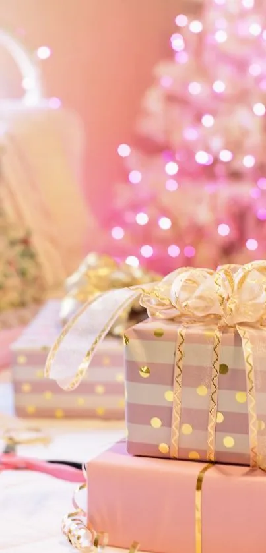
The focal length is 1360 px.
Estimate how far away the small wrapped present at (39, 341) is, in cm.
144.8
